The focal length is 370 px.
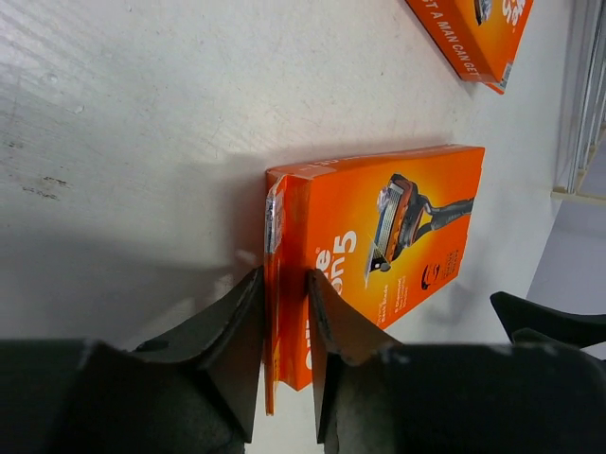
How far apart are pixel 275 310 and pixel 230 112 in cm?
7.5

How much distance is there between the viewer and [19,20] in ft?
0.28

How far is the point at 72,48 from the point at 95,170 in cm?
3.1

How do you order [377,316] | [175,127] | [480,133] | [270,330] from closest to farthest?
[175,127] → [270,330] → [377,316] → [480,133]

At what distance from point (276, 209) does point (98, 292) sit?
0.205 ft

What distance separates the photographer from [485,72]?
23.1 centimetres

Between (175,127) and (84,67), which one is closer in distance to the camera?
(84,67)

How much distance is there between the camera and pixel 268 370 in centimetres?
14.9

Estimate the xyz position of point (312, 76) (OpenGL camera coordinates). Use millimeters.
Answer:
(5, 64, -154)

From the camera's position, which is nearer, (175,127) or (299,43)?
(175,127)

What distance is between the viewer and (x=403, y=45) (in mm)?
195

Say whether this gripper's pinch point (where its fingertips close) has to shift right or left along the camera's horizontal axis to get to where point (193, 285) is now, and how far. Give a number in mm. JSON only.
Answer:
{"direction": "left", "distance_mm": 36}

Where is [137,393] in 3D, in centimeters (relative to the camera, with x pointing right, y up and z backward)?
(-1.8, -1.8, -4.2)

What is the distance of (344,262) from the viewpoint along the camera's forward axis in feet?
0.54

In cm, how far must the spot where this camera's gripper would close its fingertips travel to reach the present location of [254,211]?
2.9

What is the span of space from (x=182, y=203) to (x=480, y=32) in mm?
184

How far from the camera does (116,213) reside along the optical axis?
11.2cm

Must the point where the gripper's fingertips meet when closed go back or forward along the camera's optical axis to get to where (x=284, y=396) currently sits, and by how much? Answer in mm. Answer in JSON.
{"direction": "forward", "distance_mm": 56}

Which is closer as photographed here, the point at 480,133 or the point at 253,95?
the point at 253,95

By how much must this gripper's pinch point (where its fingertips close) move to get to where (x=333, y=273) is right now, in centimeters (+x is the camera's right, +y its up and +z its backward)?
(1.9, -0.1, -1.1)

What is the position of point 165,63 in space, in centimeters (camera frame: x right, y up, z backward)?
(-4.0, 5.0, -11.0)

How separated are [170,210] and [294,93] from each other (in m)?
0.07

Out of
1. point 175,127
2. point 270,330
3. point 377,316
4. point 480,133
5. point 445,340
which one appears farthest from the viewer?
point 445,340

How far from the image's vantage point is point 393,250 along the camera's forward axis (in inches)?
7.71

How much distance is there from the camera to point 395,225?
190 mm

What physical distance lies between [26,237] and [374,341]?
0.302 ft

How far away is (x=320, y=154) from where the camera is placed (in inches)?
6.75
